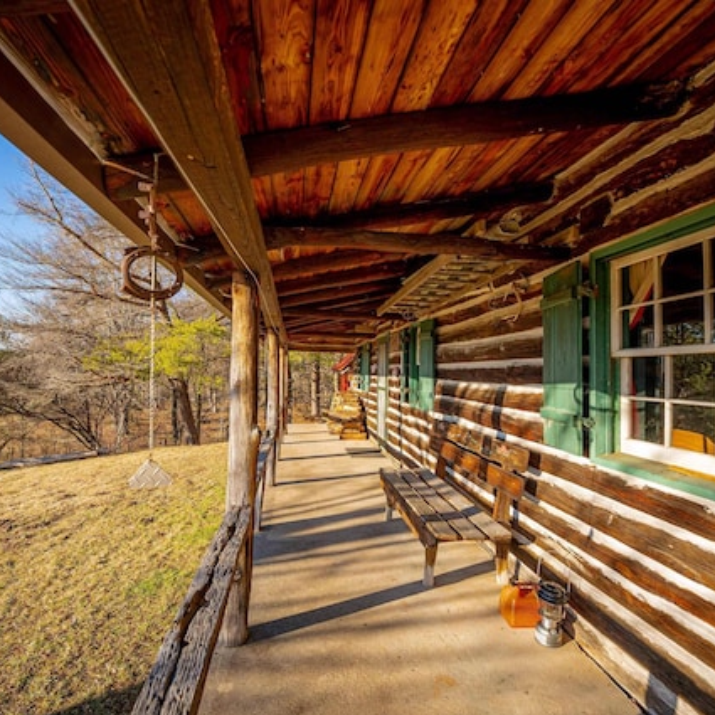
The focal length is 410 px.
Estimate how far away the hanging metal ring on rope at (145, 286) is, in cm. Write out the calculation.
Edges: (120, 274), (183, 274)
Real size ≈ 31.1 cm
Size in the image = 183 - 120 = 63 px
Distance = focal length × real size / size in the image = 410 × 31.1 / 63 = 202.4 cm
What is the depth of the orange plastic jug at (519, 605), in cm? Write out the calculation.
Edges: (519, 581), (519, 629)
Real size ≈ 34.3 cm
Size in the image = 629 - 581 = 48 px
Distance = focal length × real size / size in the image = 410 × 34.3 / 48 = 293.0 cm
